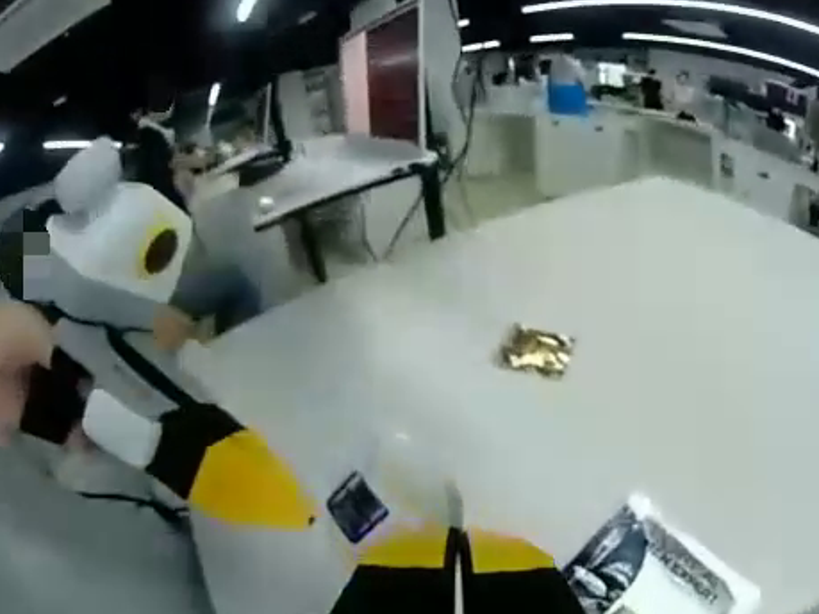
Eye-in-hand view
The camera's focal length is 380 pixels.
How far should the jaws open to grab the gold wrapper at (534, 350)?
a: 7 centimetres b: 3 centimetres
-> a
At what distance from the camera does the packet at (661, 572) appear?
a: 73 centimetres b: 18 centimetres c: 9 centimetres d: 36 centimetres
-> b
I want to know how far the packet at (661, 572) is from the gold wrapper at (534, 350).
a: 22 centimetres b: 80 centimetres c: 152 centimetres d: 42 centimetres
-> a
